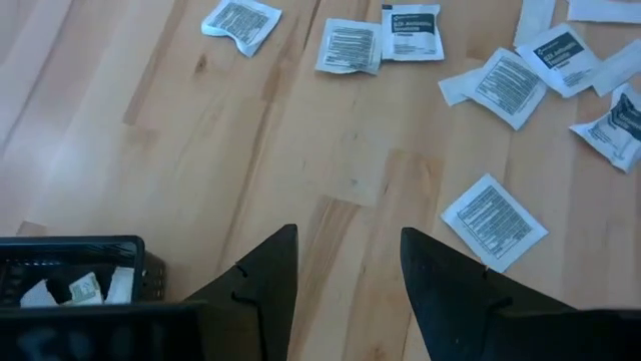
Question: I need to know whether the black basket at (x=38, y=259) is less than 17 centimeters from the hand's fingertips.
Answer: no

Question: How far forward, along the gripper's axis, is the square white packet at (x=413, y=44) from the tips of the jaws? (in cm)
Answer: 19.3 centimeters

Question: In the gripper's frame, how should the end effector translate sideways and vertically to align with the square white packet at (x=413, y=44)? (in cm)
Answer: 6.3 centimeters to the right, 7.2 centimeters up

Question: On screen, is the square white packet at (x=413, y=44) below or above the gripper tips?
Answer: above

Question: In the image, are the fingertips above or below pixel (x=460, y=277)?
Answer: above

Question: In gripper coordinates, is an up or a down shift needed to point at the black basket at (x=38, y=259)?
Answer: down

